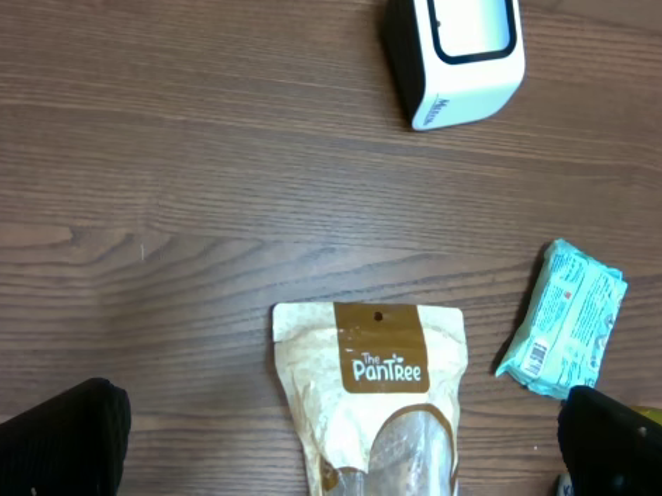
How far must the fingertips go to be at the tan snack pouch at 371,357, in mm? about 226 mm
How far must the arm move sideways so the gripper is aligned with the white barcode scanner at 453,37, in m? 0.081 m to the right
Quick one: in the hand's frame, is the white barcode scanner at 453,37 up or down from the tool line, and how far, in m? 0.062 m up
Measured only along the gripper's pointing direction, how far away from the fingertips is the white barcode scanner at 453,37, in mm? about 291 mm
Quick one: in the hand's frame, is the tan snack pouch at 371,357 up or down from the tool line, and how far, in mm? 137 mm down
